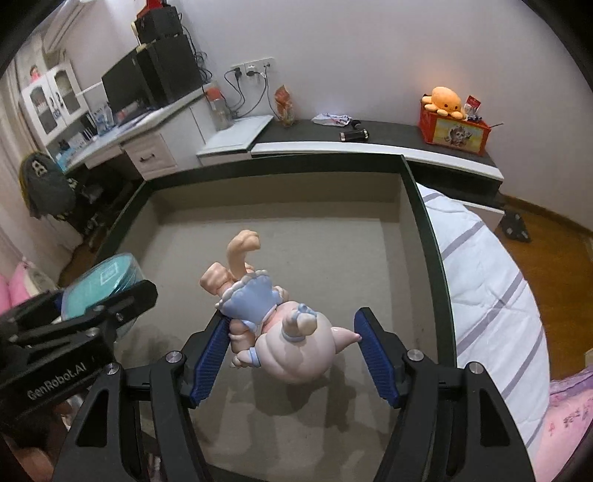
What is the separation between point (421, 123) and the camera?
85.6 cm

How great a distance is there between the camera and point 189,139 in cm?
94.0

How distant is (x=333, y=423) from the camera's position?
11.2 cm

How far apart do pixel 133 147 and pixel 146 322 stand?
3.527ft

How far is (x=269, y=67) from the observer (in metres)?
0.878

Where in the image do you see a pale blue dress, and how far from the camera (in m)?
[252, 299], 0.101 m

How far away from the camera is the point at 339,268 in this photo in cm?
17.7

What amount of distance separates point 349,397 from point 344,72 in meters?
1.221

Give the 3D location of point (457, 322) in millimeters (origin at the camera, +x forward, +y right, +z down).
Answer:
(130, 121, 49)

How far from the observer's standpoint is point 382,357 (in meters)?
0.072

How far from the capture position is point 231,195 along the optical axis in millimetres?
227

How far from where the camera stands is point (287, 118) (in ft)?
3.379

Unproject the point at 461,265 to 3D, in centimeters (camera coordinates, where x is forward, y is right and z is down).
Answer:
(15.3, 14.0, 0.9)

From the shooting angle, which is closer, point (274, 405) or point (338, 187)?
point (274, 405)

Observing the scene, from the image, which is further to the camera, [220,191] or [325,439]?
[220,191]

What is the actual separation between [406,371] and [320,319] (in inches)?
1.67

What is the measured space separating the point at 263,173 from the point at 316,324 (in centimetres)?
16.2

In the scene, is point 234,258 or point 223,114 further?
point 223,114
